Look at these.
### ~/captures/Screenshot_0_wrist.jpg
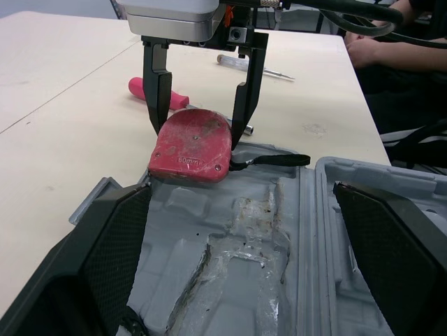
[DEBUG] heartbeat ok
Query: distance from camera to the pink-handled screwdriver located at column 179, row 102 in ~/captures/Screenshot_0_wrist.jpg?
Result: 32.6 cm.
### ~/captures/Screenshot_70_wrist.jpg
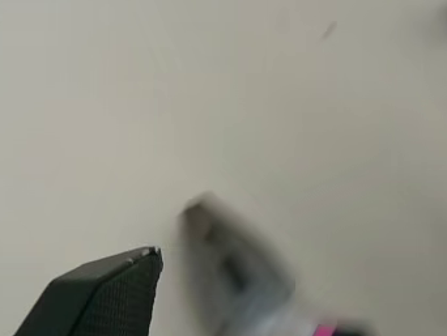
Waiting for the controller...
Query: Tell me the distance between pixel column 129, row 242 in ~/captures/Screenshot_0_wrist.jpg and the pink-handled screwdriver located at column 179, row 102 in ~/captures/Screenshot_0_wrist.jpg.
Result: 26.8 cm.
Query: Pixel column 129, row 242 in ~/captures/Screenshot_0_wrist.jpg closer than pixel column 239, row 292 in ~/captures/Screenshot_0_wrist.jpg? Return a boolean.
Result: True
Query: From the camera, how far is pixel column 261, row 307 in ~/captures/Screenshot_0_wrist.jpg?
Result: 14.4 cm.
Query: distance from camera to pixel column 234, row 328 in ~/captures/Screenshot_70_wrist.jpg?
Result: 14.1 cm.
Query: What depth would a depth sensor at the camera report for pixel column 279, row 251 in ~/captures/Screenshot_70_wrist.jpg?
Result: 16.2 cm.
